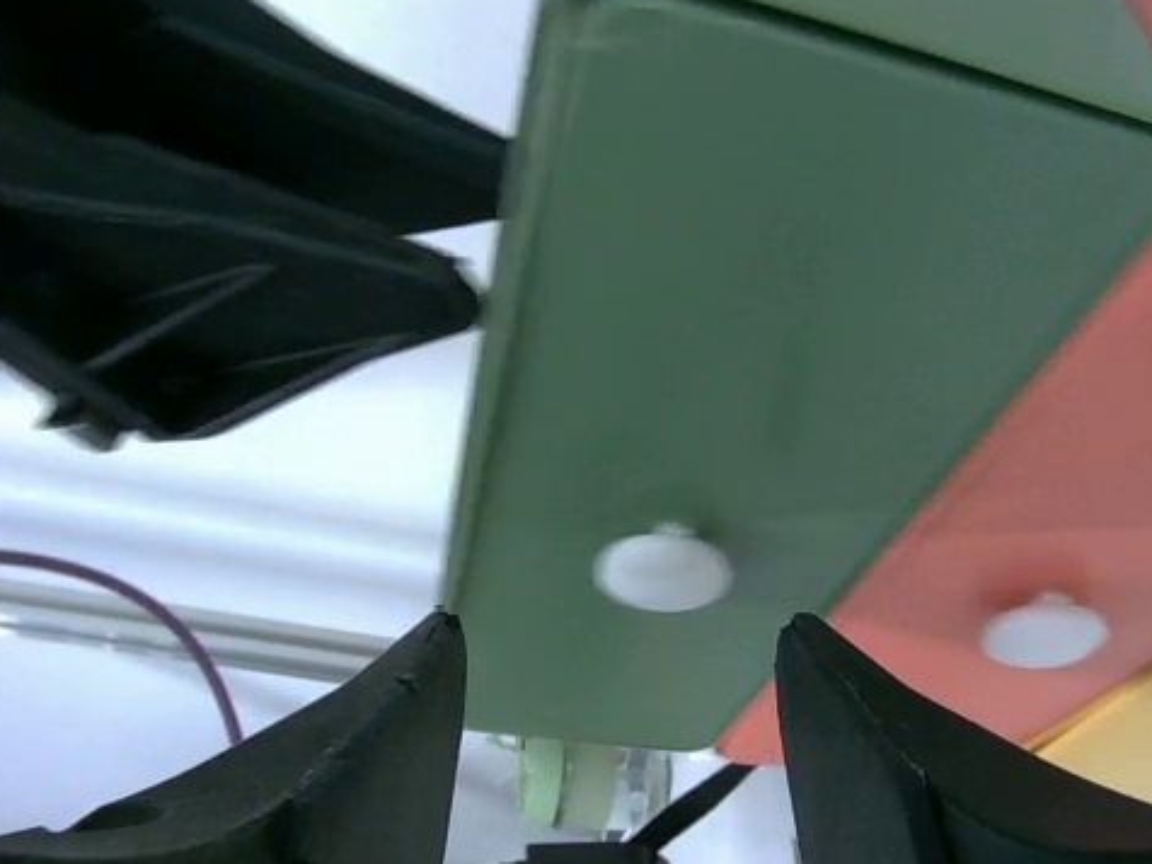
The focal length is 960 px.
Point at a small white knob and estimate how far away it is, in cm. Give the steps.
Position in the image: (666, 569)
Edges: (594, 568), (732, 568)
Span in the image = 732 - 594 = 138 px
Actual span ~ 2.3 cm
Distance = focal length * actual span / span in the image = 960 * 2.3 / 138 = 16.0 cm
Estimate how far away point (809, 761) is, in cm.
12.2
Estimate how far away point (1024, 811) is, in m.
0.071
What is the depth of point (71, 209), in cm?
14.7
